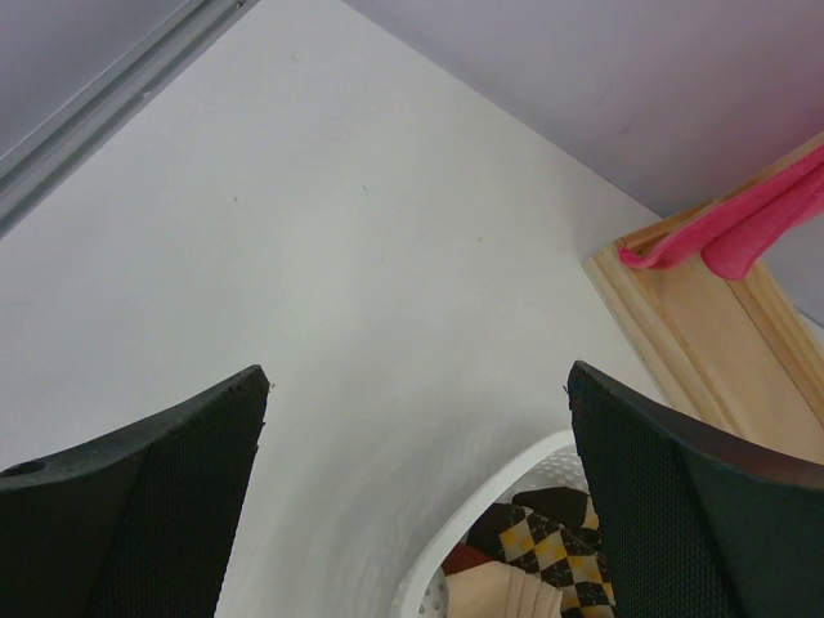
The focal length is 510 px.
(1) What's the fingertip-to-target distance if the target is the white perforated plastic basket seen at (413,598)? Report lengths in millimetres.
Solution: 196
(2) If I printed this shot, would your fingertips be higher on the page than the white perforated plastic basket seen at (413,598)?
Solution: yes
